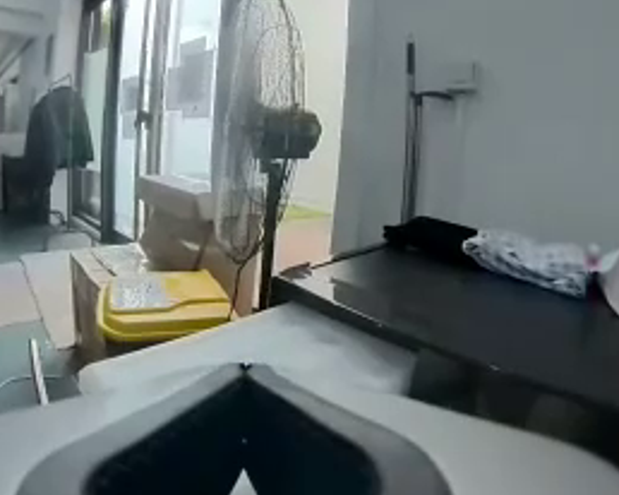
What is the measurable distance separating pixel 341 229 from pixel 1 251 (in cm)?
328.2

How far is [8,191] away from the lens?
159.75 inches

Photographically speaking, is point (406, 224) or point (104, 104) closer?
point (406, 224)

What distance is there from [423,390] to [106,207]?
374.7 cm

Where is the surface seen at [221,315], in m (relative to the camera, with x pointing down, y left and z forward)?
(0.191, 0.235, 0.972)

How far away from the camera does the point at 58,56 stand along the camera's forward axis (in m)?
3.430

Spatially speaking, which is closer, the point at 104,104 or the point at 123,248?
the point at 123,248

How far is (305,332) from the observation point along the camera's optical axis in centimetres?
40.3

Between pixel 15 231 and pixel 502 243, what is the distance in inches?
177.54

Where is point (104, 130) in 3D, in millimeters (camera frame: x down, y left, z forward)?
(-1140, 2058, 3141)

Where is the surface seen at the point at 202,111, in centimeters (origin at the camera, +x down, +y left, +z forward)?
(-88.5, 69.1, 218.3)

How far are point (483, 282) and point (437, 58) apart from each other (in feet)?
2.549

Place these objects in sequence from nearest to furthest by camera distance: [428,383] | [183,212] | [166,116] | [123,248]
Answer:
[428,383], [183,212], [123,248], [166,116]

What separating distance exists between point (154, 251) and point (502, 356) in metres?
1.661

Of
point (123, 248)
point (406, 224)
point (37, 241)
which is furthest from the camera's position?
point (37, 241)

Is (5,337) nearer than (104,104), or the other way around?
(5,337)

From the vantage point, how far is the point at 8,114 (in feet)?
14.168

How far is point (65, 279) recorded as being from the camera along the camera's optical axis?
232.5 centimetres

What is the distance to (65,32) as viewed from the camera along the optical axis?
11.132 ft

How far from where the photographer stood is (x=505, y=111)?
0.900m

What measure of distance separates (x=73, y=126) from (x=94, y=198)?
40.23 inches

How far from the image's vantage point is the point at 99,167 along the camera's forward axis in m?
3.381

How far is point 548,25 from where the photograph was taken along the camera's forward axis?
77.5cm
